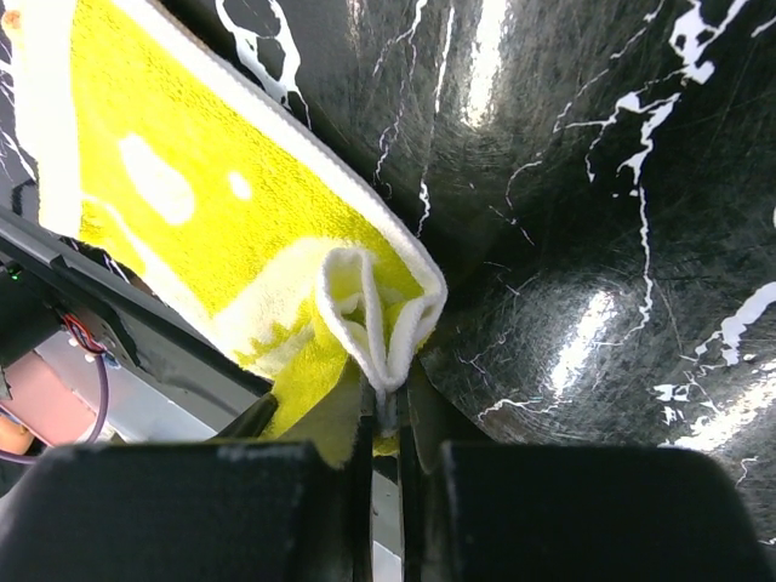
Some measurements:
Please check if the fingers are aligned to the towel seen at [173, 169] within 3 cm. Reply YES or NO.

NO

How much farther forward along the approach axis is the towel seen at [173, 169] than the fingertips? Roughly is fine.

6 cm ahead.

